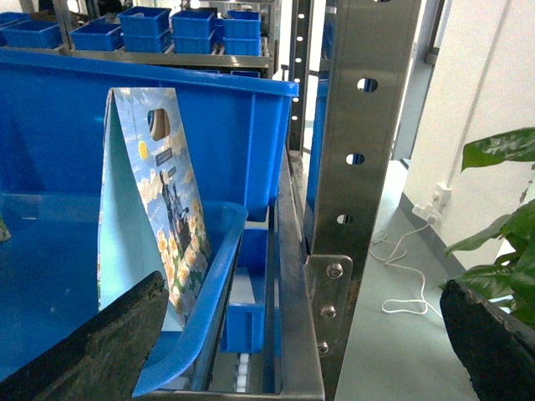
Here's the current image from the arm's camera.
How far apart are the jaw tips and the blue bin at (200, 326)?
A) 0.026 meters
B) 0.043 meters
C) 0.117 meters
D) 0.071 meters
C
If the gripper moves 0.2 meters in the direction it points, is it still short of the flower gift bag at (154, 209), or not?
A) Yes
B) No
B
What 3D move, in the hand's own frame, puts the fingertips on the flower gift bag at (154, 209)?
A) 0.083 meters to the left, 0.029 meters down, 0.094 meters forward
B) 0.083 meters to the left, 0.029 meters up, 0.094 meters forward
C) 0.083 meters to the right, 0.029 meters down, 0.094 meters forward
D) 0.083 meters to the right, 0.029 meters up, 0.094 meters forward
A
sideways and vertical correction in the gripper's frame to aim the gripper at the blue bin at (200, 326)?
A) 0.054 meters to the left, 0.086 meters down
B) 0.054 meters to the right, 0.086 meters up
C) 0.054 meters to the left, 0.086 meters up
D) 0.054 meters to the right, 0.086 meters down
A
